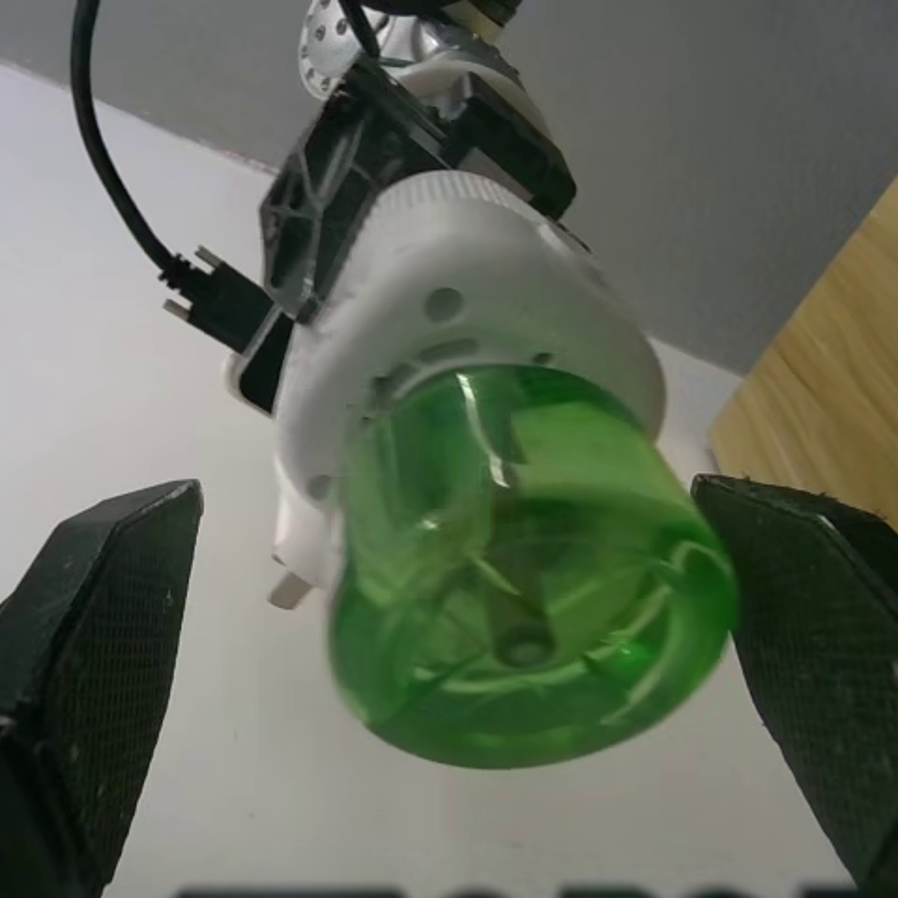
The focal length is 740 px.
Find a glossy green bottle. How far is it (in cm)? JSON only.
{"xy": [571, 622], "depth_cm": 8.0}
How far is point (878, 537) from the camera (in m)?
0.07
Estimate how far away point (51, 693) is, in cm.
6.0
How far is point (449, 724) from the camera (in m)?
0.09
